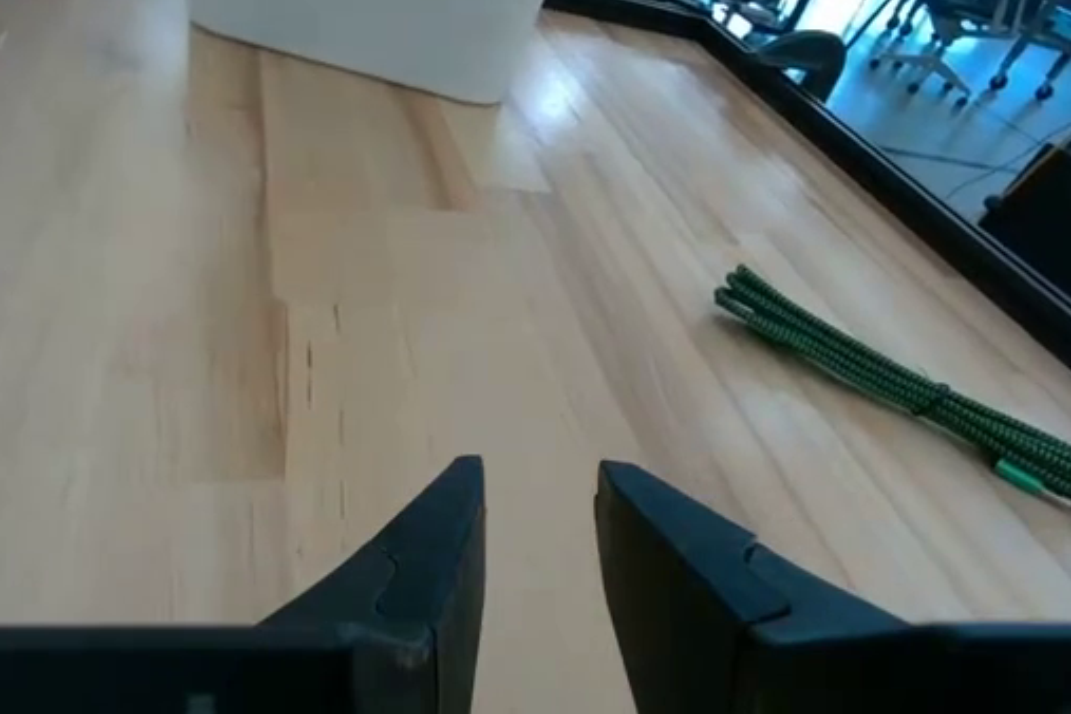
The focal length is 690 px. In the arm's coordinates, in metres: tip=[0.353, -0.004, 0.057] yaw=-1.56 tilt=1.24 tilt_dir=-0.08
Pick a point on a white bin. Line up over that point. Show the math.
White bin: at (419, 32)
Going straight down, the gripper lands at: (452, 678)
Offset right in the image ≈ -0.040 m
Offset up in the image ≈ 0.302 m
Image right, in the arm's axes = (cos(yaw), sin(yaw)) = (cos(-1.56), sin(-1.56)) = (0.011, -1.000)
Image up, in the arm's axes = (-sin(yaw), cos(yaw)) = (1.000, 0.011)
Move = offset right × image right + offset up × image up = -0.040 × (0.011, -1.000) + 0.302 × (1.000, 0.011) = (0.302, 0.043) m
Target = tip + move = (0.353, -0.004) + (0.302, 0.043) = (0.655, 0.039) m
Length of the move = √(0.302² + 0.043²) = 0.305 m
Lined up to begin with (within 0.02 m)? 0.305 ≥ 0.02, so no
